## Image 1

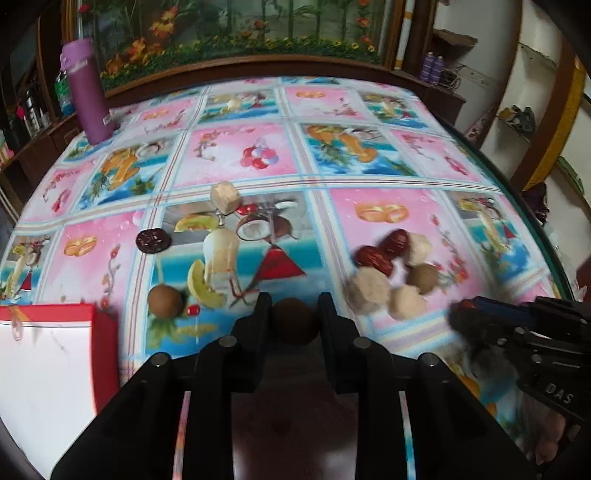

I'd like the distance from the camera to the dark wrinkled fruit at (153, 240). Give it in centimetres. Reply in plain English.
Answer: Looking through the camera, the dark wrinkled fruit at (153, 240) is about 14.1 cm away.
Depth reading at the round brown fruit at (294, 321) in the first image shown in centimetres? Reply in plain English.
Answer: By my estimate, the round brown fruit at (294, 321) in the first image shown is 10.7 cm from the camera.
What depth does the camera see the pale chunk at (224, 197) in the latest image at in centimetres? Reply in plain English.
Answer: The camera sees the pale chunk at (224, 197) in the latest image at a depth of 16.1 cm.
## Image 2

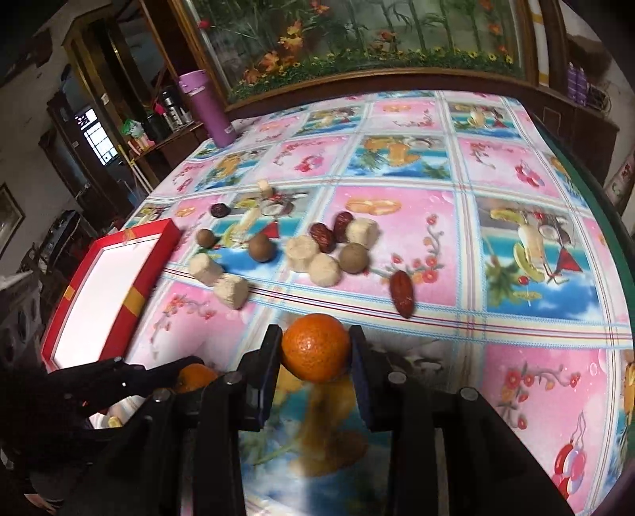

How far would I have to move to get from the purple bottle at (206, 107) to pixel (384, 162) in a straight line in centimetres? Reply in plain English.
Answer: The purple bottle at (206, 107) and pixel (384, 162) are 44.9 cm apart.
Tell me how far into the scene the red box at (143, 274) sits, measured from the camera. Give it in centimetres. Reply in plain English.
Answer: The depth of the red box at (143, 274) is 23.1 cm.
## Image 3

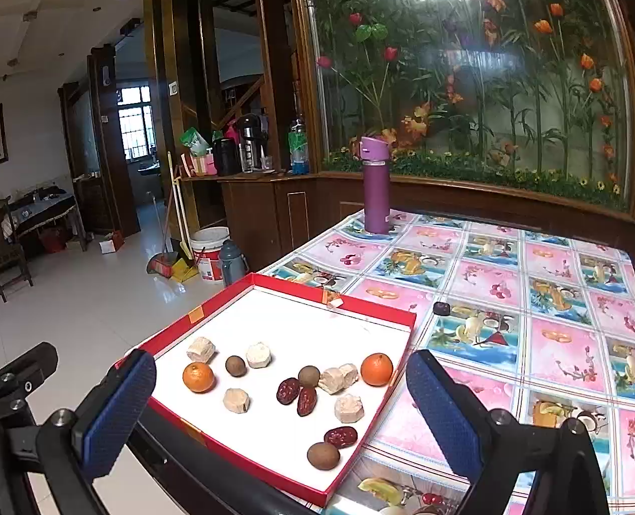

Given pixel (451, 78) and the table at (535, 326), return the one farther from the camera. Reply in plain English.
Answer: Of pixel (451, 78) and the table at (535, 326), the one with the larger depth is pixel (451, 78).
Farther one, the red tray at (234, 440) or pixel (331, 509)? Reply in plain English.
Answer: Of the red tray at (234, 440) and pixel (331, 509), the one sitting further away is the red tray at (234, 440).
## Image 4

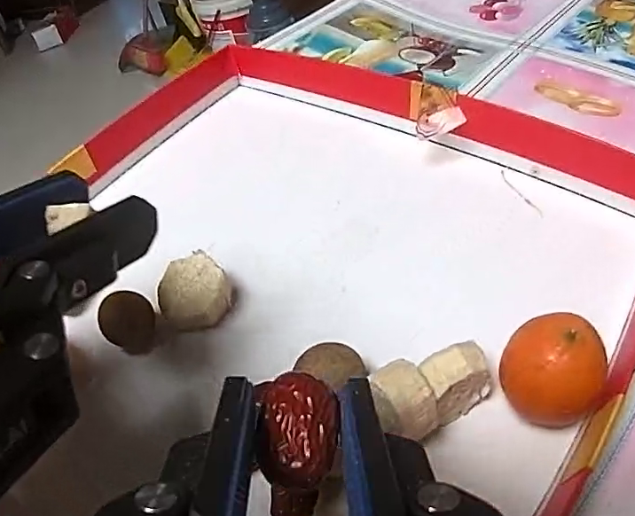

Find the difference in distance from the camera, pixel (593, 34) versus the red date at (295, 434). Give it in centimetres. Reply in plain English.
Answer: How much farther pixel (593, 34) is than the red date at (295, 434) from the camera: 20.9 cm.
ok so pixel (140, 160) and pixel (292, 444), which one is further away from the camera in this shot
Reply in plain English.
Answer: When pixel (140, 160) and pixel (292, 444) are compared by camera distance, the farther is pixel (140, 160).
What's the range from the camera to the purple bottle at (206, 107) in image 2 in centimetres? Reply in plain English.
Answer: The estimated depth of the purple bottle at (206, 107) in image 2 from the camera is 43.7 cm.
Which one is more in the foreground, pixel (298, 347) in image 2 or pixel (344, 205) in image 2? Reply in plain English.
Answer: Out of pixel (298, 347) in image 2 and pixel (344, 205) in image 2, closest to the camera is pixel (298, 347) in image 2.
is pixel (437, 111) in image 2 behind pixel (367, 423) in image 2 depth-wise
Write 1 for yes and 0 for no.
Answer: 1
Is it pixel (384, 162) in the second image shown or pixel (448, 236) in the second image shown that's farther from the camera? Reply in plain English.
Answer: From the camera's viewpoint, the farther of pixel (384, 162) in the second image shown and pixel (448, 236) in the second image shown is pixel (384, 162) in the second image shown.
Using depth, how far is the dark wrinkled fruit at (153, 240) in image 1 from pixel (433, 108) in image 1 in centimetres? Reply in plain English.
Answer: The vector from the dark wrinkled fruit at (153, 240) in image 1 to pixel (433, 108) in image 1 has a length of 154.3 cm.
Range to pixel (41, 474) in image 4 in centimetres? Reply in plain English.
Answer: Pixel (41, 474) in image 4 lies at roughly 16.9 cm from the camera.
